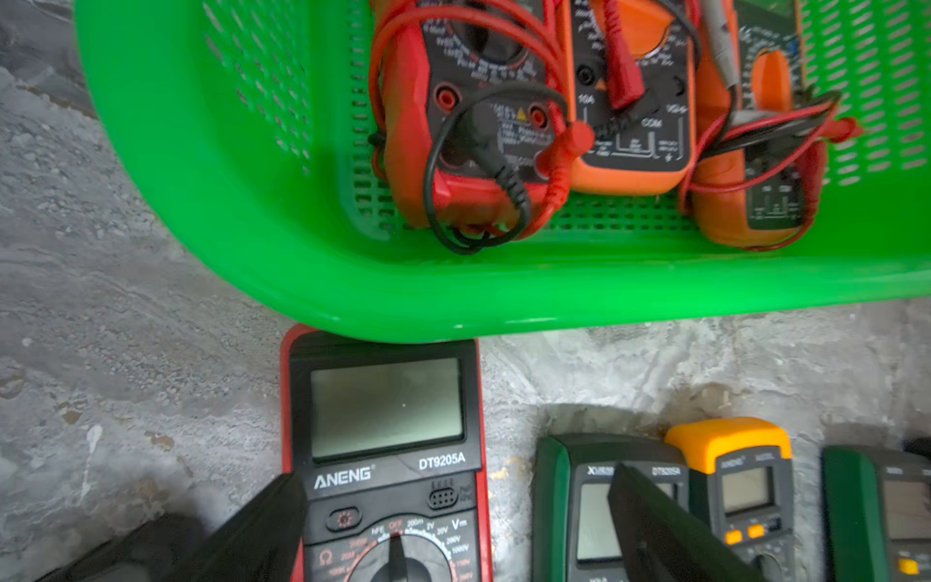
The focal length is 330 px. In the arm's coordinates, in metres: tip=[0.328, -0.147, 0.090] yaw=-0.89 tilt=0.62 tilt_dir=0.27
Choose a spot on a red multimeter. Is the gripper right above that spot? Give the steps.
Red multimeter: pixel (388, 454)
Spot straight below the gripper: (428, 435)
Offset right in the picture ≈ -0.017 m
Offset up in the picture ≈ -0.005 m
Picture right, in the arm's axes = (cos(yaw), sin(yaw)) = (cos(-0.89), sin(-0.89)) = (0.629, -0.777)
Picture up, in the arm's axes = (-sin(yaw), cos(yaw)) = (0.777, 0.629)
Move = offset right · picture right + offset up · picture up = -0.017 · (0.629, -0.777) + (-0.005) · (0.777, 0.629) = (-0.015, 0.010) m
Goal = tip + move = (0.328, -0.147) + (-0.015, 0.010) = (0.313, -0.137) m
Length of the move = √((-0.015)² + 0.010²) = 0.018 m
Lined up (within 0.02 m)? 0.018 < 0.02, so yes
